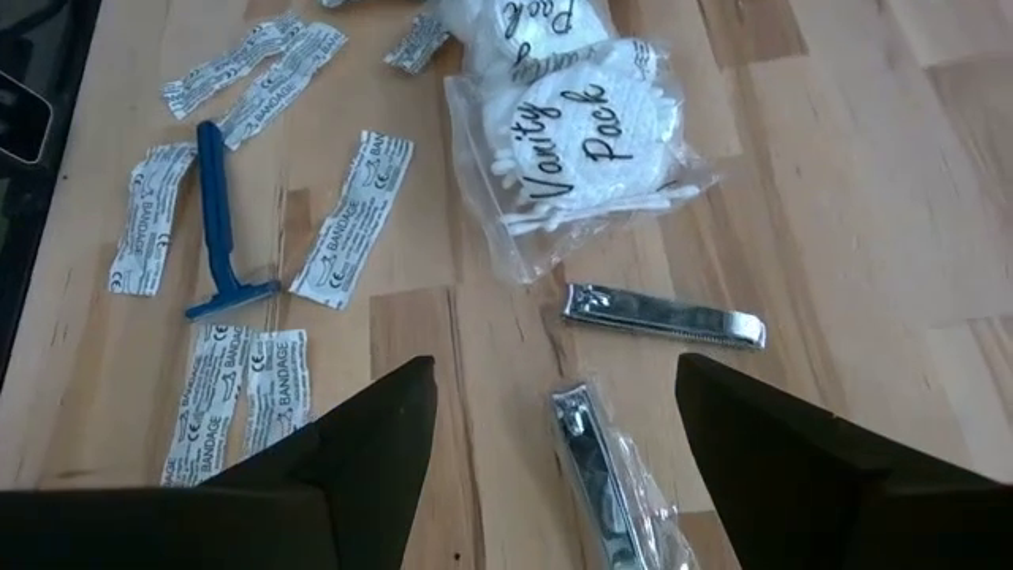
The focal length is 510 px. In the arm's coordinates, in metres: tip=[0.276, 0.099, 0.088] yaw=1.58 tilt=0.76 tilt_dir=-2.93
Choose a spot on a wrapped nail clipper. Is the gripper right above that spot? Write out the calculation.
Wrapped nail clipper: pixel (602, 474)
Where the gripper would land: (591, 422)
Error right in the image ≈ 0.003 m
Error up in the image ≈ -0.018 m
Image right, in the arm's axes = (cos(yaw), sin(yaw)) = (cos(1.58), sin(1.58)) = (-0.009, 1.000)
Image up, in the arm's axes = (-sin(yaw), cos(yaw)) = (-1.000, -0.009)
Move = error right × image right + error up × image up = 0.003 × (-0.009, 1.000) + (-0.018) × (-1.000, -0.009) = (0.018, 0.003) m
New position = tip + move = (0.276, 0.099) + (0.018, 0.003) = (0.294, 0.102) m
Length of the move = √(0.018² + 0.003²) = 0.018 m
Lined up (within 0.02 m)? 0.018 < 0.02, so yes
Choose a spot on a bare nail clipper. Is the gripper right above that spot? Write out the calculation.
Bare nail clipper: pixel (665, 319)
Where the gripper would land: (591, 422)
Error right in the image ≈ 0.030 m
Error up in the image ≈ 0.040 m
Image right, in the arm's axes = (cos(yaw), sin(yaw)) = (cos(1.58), sin(1.58)) = (-0.009, 1.000)
Image up, in the arm's axes = (-sin(yaw), cos(yaw)) = (-1.000, -0.009)
Move = error right × image right + error up × image up = 0.030 × (-0.009, 1.000) + 0.040 × (-1.000, -0.009) = (-0.040, 0.030) m
New position = tip + move = (0.276, 0.099) + (-0.040, 0.030) = (0.236, 0.129) m
Length of the move = √((-0.040)² + 0.030²) = 0.050 m
Lined up (within 0.02 m)? 0.050 ≥ 0.02, so no
